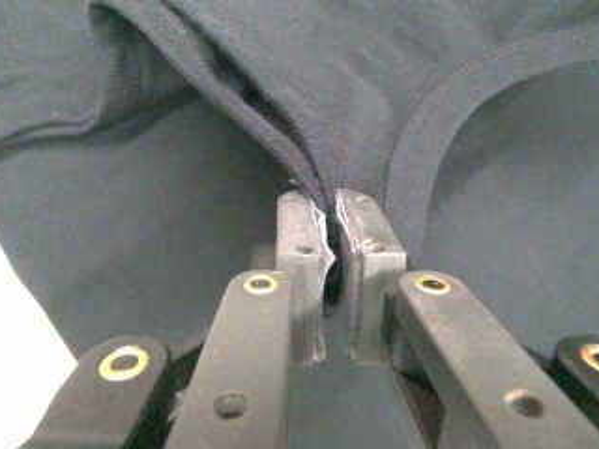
the spot at 23,94–the dark cloth seen at 178,216 distance: 3.5in
the spot at 165,131–the spot at 274,107 distance: 3.1in
the spot at 579,253–the spot at 47,143 distance: 10.5in
the spot at 223,229–the spot at 435,103 distance: 4.0in
distance camera to the spot at 579,253: 8.4in
the dark cloth seen at 178,216 observed depth: 7.1in
